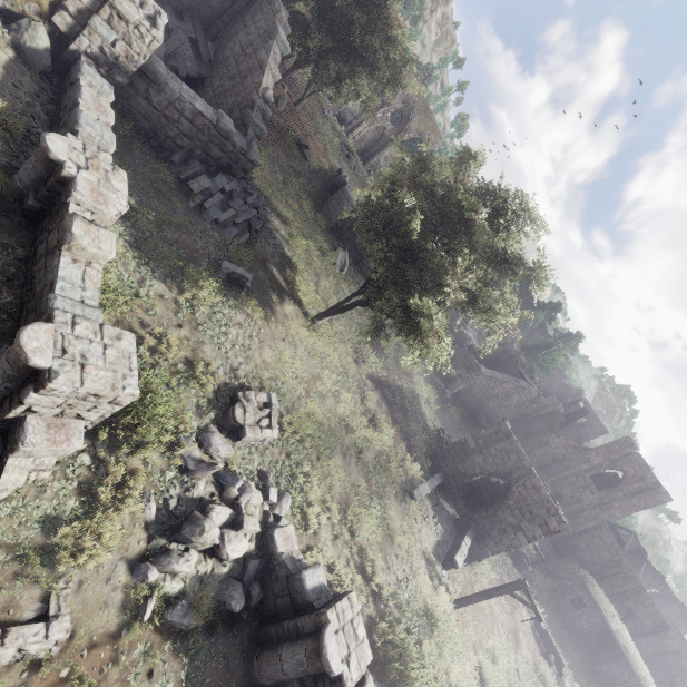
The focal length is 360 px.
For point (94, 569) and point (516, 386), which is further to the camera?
point (516, 386)

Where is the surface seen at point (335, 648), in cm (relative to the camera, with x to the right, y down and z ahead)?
(-15, 589, 694)

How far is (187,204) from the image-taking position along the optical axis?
41.0ft

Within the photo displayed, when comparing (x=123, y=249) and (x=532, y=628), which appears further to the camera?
(x=532, y=628)

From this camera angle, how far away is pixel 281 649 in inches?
285

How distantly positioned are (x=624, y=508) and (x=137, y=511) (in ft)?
136

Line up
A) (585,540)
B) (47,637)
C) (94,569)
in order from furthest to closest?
(585,540) > (94,569) > (47,637)

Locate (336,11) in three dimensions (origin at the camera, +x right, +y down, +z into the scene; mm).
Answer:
(-341, -17203, 18302)

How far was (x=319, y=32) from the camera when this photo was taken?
57.1 ft

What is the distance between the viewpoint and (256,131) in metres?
14.1

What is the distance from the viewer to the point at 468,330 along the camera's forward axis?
5507cm

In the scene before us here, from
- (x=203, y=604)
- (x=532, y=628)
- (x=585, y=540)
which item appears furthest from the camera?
(x=585, y=540)

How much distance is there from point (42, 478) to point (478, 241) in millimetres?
12945

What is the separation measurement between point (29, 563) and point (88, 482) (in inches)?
52.7

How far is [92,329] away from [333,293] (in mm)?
15298

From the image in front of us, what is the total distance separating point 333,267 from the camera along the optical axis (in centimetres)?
2179

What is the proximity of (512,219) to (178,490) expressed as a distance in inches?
500

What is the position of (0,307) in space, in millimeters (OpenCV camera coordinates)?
(-6145, -645, 6393)

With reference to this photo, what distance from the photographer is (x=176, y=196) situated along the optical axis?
12099mm

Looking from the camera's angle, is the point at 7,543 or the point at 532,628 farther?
the point at 532,628

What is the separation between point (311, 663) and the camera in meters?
6.84

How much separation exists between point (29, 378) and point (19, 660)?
12.4 feet

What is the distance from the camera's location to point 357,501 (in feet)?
43.7
